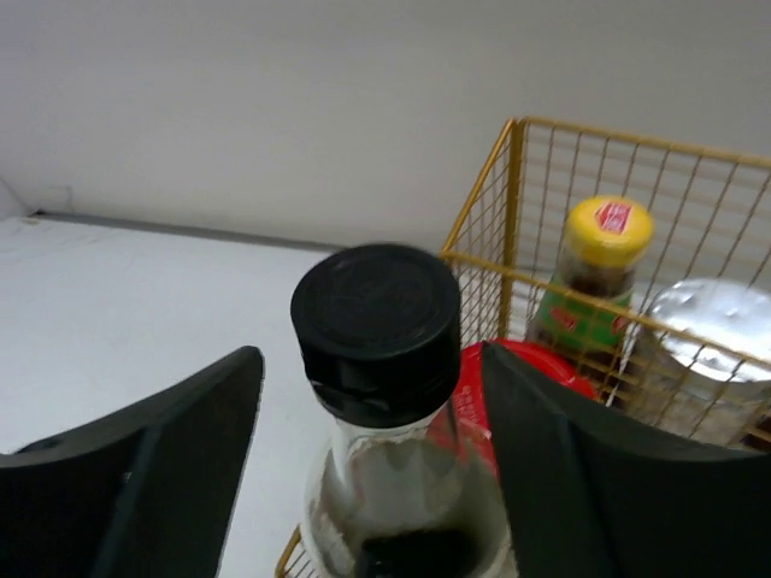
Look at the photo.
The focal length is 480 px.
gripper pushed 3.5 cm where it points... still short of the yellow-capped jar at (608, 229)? yes
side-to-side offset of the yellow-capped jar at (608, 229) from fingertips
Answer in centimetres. The side-to-side move that centers the gripper on the yellow-capped jar at (608, 229) is 9.1 cm right.
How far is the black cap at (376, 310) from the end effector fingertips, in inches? The separation between the fingertips and the black cap at (376, 310) measures 2.8 in.
